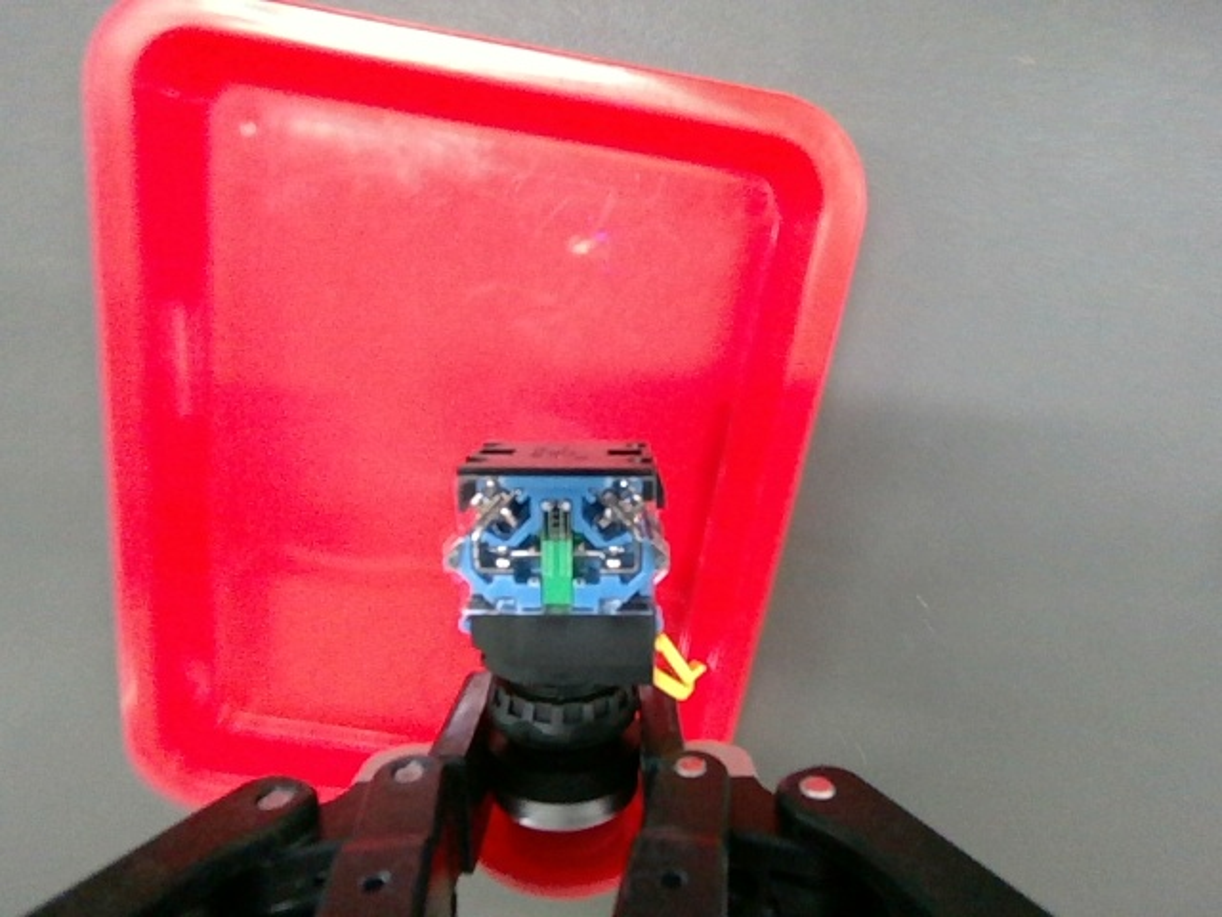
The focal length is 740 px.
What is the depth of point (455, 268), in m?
0.29
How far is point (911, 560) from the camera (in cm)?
33.3
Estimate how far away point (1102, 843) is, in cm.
38.9
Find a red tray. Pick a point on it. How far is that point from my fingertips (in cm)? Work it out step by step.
Where the fingertips would meet: at (570, 746), depth ~ 16.4 cm
Red tray: at (396, 247), depth ~ 28.5 cm
Ahead = object depth - fingertip depth = 28.5 - 16.4 = 12.1 cm
Right of the fingertips ~ -7.5 cm
Down from the fingertips ~ -14.7 cm
Distance = sqrt(ahead**2 + right**2 + down**2) = sqrt(12.1**2 + (-7.5)**2 + (-14.7)**2) = 20.5 cm
